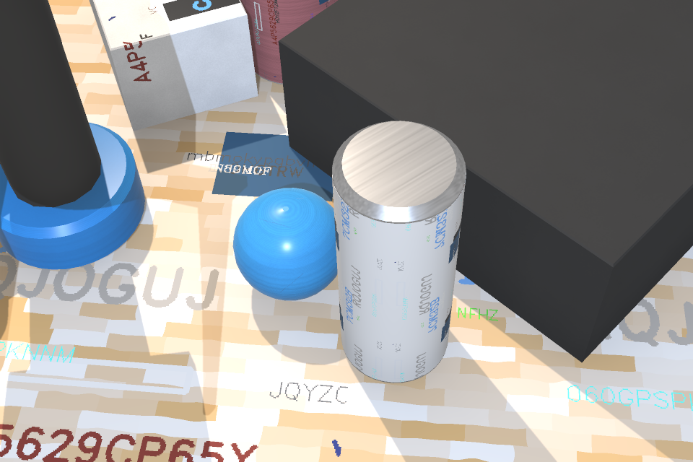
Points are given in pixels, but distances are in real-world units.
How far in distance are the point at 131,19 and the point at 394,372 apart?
0.25 metres

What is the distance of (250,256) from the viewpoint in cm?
47.3

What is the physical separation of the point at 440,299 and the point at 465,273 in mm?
85

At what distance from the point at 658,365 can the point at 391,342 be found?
0.452 ft

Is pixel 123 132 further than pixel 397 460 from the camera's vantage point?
Yes

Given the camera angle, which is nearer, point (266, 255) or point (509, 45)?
point (266, 255)

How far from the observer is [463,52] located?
498 mm

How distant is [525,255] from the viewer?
46.0cm

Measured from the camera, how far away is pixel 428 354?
0.46 metres

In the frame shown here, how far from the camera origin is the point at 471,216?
1.556 feet

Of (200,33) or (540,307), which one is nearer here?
(540,307)

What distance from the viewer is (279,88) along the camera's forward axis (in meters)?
0.60

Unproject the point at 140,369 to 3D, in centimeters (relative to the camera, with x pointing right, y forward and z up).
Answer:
(-10.2, 48.5, -6.9)

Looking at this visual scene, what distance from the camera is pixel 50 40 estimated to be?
1.446 ft

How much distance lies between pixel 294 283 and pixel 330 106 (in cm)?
9.8

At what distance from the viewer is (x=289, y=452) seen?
1.499 ft

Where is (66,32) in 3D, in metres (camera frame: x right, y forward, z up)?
(-0.182, 0.639, 0.129)
